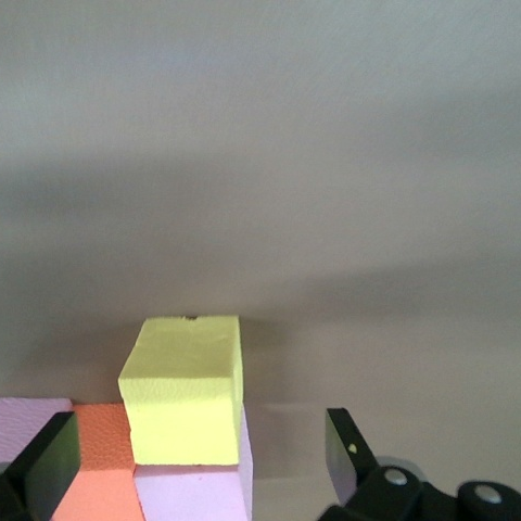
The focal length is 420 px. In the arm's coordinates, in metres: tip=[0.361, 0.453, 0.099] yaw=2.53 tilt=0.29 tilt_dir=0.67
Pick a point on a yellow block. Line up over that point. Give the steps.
Yellow block: pixel (181, 377)
Going straight down, the gripper lands at: (225, 296)
Error right in the picture ≈ -0.017 m
Error up in the picture ≈ -0.014 m
Picture right, in the arm's axes = (cos(yaw), sin(yaw)) = (cos(2.53), sin(2.53)) = (-0.819, 0.574)
Picture up, in the arm's axes = (-sin(yaw), cos(yaw)) = (-0.574, -0.819)
Move = error right × picture right + error up × picture up = -0.017 × (-0.819, 0.574) + (-0.014) × (-0.574, -0.819) = (0.022, 0.002) m
Goal = tip + move = (0.361, 0.453) + (0.022, 0.002) = (0.383, 0.455) m
Distance to move = √(0.022² + 0.002²) = 0.022 m
Lined up before moving (within 0.02 m)? 0.022 ≥ 0.02, so no
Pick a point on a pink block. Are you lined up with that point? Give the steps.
Pink block: pixel (175, 493)
Going straight down, the gripper lands at: (225, 296)
Error right in the picture ≈ -0.026 m
Error up in the picture ≈ -0.100 m
Picture right, in the arm's axes = (cos(yaw), sin(yaw)) = (cos(2.53), sin(2.53)) = (-0.819, 0.574)
Picture up, in the arm's axes = (-sin(yaw), cos(yaw)) = (-0.574, -0.819)
Move = error right × picture right + error up × picture up = -0.026 × (-0.819, 0.574) + (-0.100) × (-0.574, -0.819) = (0.079, 0.067) m
Goal = tip + move = (0.361, 0.453) + (0.079, 0.067) = (0.440, 0.520) m
Distance to move = √(0.079² + 0.067²) = 0.104 m
Lined up (within 0.02 m)? 0.104 ≥ 0.02, so no
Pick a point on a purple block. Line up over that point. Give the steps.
Purple block: pixel (3, 428)
Going straight down, the gripper lands at: (225, 296)
Error right in the picture ≈ -0.143 m
Error up in the picture ≈ -0.085 m
Picture right, in the arm's axes = (cos(yaw), sin(yaw)) = (cos(2.53), sin(2.53)) = (-0.819, 0.574)
Picture up, in the arm's axes = (-sin(yaw), cos(yaw)) = (-0.574, -0.819)
Move = error right × picture right + error up × picture up = -0.143 × (-0.819, 0.574) + (-0.085) × (-0.574, -0.819) = (0.166, -0.012) m
Goal = tip + move = (0.361, 0.453) + (0.166, -0.012) = (0.527, 0.441) m
Distance to move = √(0.166² + (-0.012)²) = 0.166 m
Lined up before moving (within 0.02 m)? 0.166 ≥ 0.02, so no
